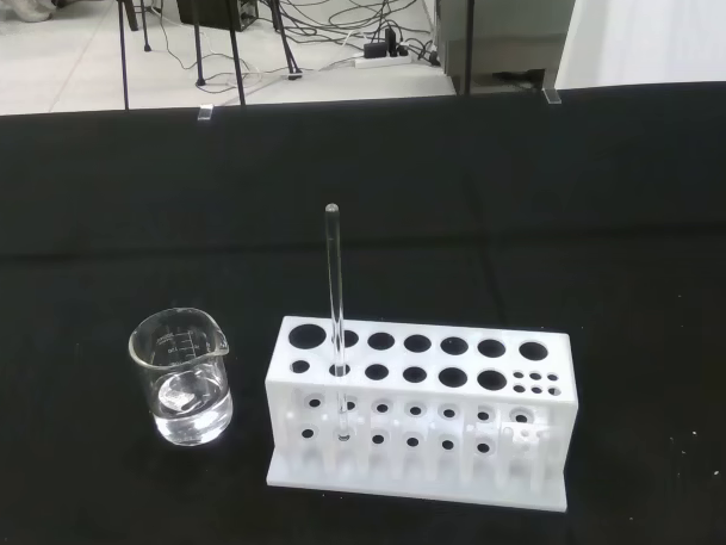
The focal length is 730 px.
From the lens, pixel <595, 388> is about 64.2 cm away.
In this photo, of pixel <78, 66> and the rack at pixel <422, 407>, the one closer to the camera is the rack at pixel <422, 407>.
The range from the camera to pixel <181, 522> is 55.3 cm.
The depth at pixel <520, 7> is 250.3 cm.
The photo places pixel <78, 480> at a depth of 58.4 cm.
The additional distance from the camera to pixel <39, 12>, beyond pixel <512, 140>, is 228.2 cm.
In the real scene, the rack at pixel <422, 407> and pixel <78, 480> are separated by 28.3 cm, point to point.
